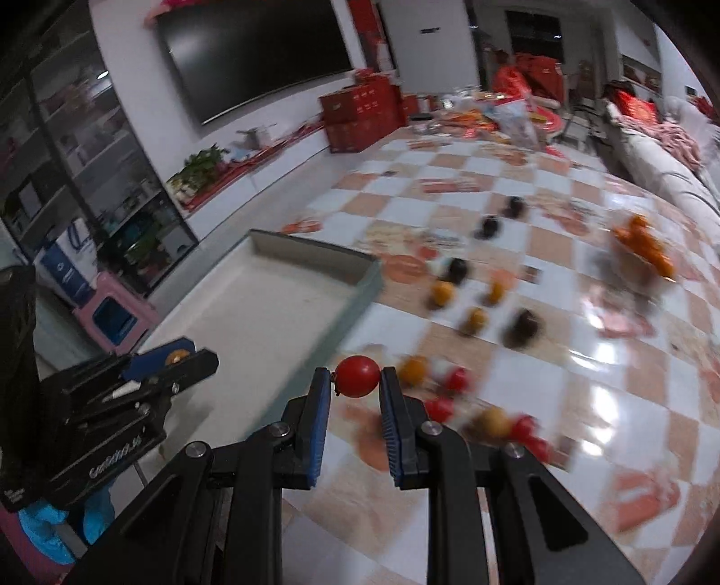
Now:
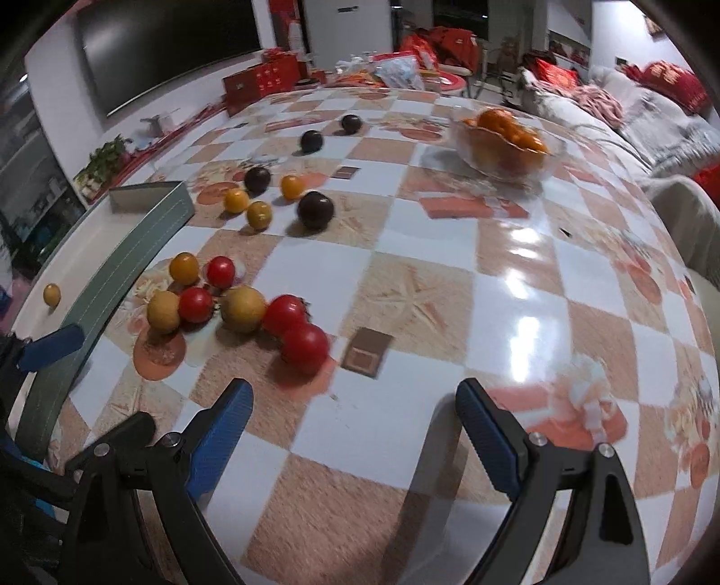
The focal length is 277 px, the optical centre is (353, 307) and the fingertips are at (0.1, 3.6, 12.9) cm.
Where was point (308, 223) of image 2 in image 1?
[522, 339]
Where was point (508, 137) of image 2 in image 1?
[653, 266]
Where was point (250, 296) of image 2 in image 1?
[504, 419]
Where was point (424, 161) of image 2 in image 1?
[587, 268]
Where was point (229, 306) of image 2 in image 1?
[486, 424]
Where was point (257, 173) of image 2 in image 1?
[458, 265]
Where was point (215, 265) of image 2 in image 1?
[456, 375]
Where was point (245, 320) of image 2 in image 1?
[497, 436]
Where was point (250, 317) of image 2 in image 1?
[502, 434]
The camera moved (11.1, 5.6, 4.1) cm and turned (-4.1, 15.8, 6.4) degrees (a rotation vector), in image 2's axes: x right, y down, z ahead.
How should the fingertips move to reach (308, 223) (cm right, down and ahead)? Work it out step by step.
Same point in image 1: (522, 339)
Lens distortion: too large to triangulate
Depth ~ 18.2 cm
Right of the camera ~ -3.1 cm
Down from the camera ~ -5.8 cm
From the fingertips = (right, down, depth) - fingertips = (-3.1, -5.8, 18.2) - (0.1, 3.6, 12.9) = (-3.2, -9.4, 5.3) cm
Between the fingers? no
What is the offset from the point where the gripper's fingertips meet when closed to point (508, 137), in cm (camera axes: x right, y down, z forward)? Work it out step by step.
Same point in image 1: (653, 266)
Lens distortion: too large to triangulate
Depth ~ 18.6 cm
Right of the camera ~ 14.0 cm
Down from the camera ~ -15.4 cm
From the fingertips = (right, down, depth) - fingertips = (14.0, -15.4, 18.6) - (0.1, 3.6, 12.9) = (13.9, -19.0, 5.7) cm
Between the fingers? no
